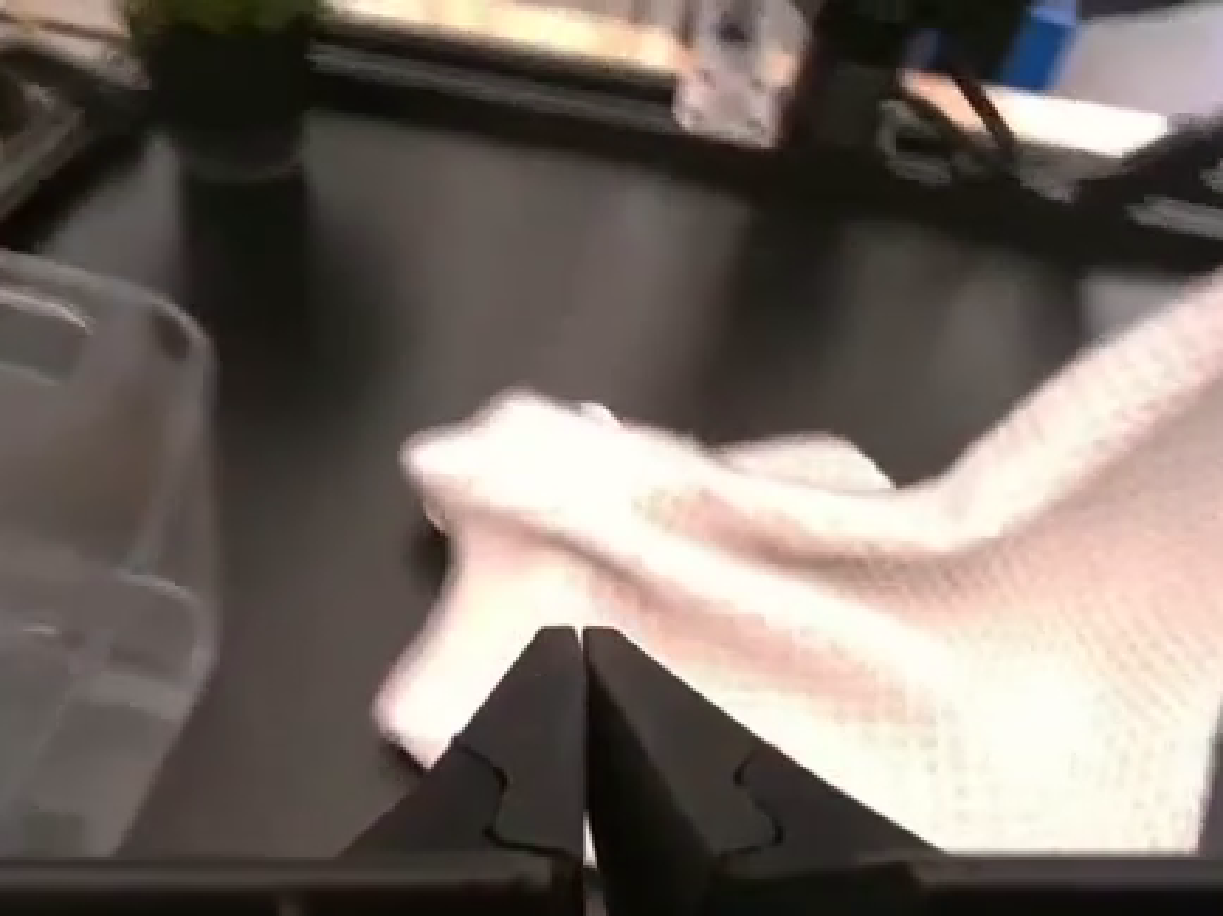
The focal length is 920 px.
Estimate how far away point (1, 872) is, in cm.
3.5
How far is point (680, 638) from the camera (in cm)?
29.7
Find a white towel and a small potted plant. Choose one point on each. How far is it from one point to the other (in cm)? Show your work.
White towel: pixel (976, 632), depth ~ 30.2 cm
Small potted plant: pixel (218, 46), depth ~ 37.2 cm
Offset in the image plane ~ 35.9 cm
Depth offset = 37.2 - 30.2 = 7.0 cm
Distance = sqrt(offset in the image plane**2 + depth offset**2) = sqrt(35.9**2 + 7.0**2) = 36.6 cm
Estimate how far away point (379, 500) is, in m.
0.33
